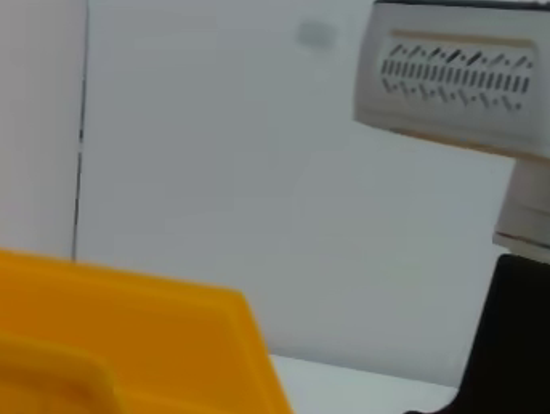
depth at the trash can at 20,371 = 36.3 cm.
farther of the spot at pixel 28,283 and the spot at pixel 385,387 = The spot at pixel 385,387.
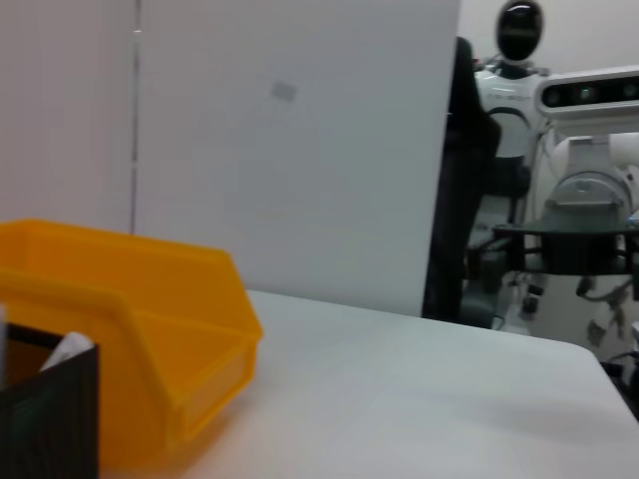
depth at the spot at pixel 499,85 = 224.0 cm.
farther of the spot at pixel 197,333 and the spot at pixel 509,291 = The spot at pixel 509,291.
